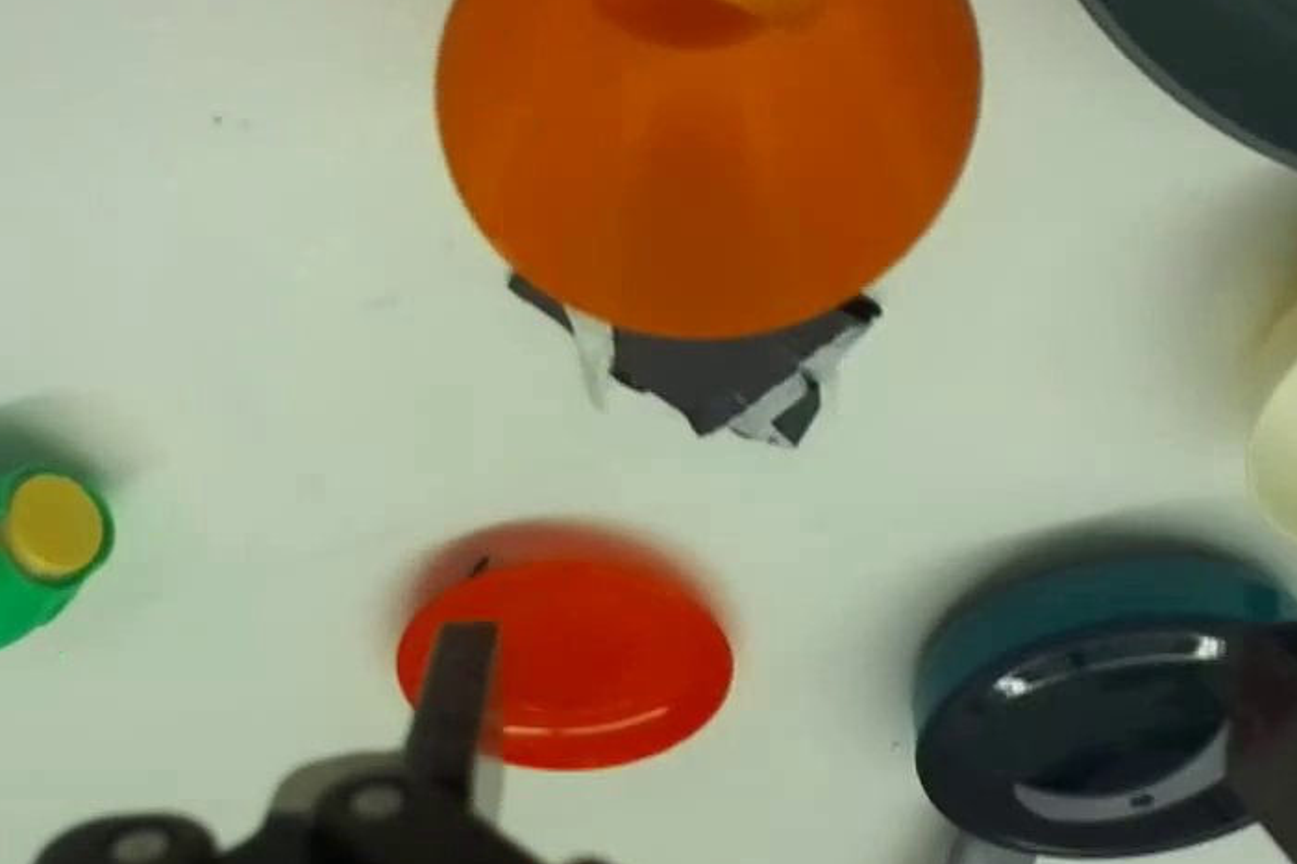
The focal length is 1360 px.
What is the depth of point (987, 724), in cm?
36.5
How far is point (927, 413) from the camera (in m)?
0.332
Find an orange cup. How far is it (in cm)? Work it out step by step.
Position in the image: (711, 37)
Endpoints: (437, 80), (979, 80)
Apparent size = 979 - 437 = 542 px
Physical size ≈ 7.3 cm
Distance from the camera = focal length × physical size / apparent size = 1360 × 7.3 / 542 = 18.3 cm
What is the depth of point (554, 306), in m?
0.309
